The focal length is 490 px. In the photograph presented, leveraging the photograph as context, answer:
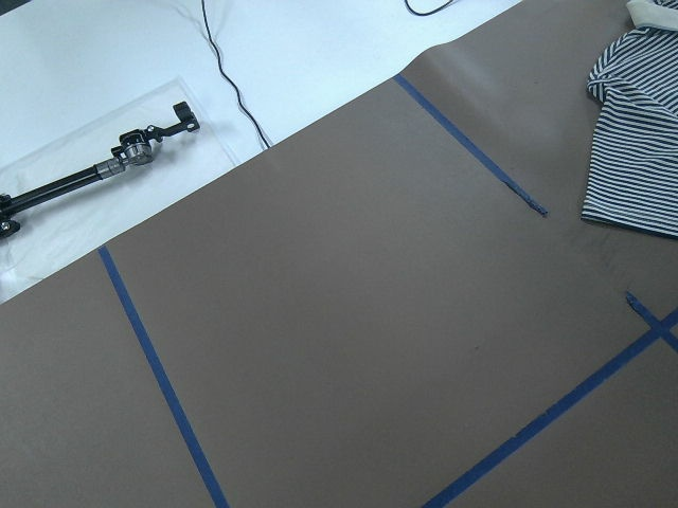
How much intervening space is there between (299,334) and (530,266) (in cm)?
23.5

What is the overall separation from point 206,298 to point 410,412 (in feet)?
0.76

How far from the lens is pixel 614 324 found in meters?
0.45

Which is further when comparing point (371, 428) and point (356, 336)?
point (356, 336)

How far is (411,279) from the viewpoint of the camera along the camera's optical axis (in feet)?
1.61

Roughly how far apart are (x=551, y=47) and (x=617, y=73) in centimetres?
8.4

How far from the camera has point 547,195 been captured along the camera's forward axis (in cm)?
51.5

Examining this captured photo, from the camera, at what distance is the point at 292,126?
0.73 m

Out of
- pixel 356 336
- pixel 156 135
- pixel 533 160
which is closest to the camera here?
pixel 356 336

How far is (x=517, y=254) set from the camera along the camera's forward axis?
0.49m

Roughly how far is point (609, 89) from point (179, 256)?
51.2 cm

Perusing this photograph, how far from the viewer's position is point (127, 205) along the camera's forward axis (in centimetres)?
70.0

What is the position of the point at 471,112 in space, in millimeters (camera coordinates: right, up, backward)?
(154, 168, -574)

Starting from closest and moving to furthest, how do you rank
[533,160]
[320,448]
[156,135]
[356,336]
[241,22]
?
[320,448], [356,336], [533,160], [156,135], [241,22]

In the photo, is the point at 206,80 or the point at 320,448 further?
the point at 206,80

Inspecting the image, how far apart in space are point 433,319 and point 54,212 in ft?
1.86

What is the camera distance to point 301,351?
0.47 meters

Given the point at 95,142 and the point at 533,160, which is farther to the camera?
the point at 95,142

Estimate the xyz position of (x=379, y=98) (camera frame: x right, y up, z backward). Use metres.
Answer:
(0.049, 0.192, -0.599)

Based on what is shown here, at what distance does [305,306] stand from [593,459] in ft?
0.93

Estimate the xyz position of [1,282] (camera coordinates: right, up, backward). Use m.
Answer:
(-0.457, -0.034, -0.664)

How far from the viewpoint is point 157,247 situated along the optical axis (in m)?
0.54

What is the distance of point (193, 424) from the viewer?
17.74 inches
